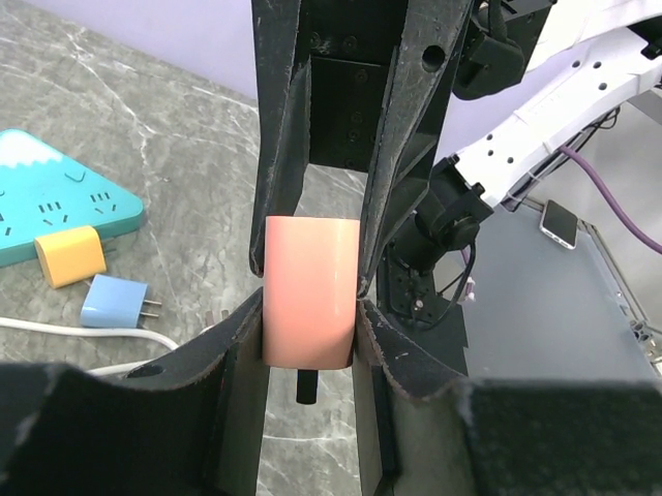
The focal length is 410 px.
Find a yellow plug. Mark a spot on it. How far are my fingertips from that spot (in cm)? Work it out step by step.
Where the fingertips would meet: at (313, 298), depth: about 14.9 cm
Yellow plug: at (69, 253), depth: about 32.9 cm
Forward = object depth - fingertip depth = 32.9 - 14.9 = 18.0 cm
Right of the fingertips: about -20.7 cm
Down from the fingertips: about -1.5 cm
Distance = sqrt(forward^2 + right^2 + down^2) = sqrt(18.0^2 + (-20.7)^2 + (-1.5)^2) = 27.5 cm
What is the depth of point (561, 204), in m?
0.919
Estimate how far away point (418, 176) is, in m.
0.180
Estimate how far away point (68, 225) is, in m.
0.350
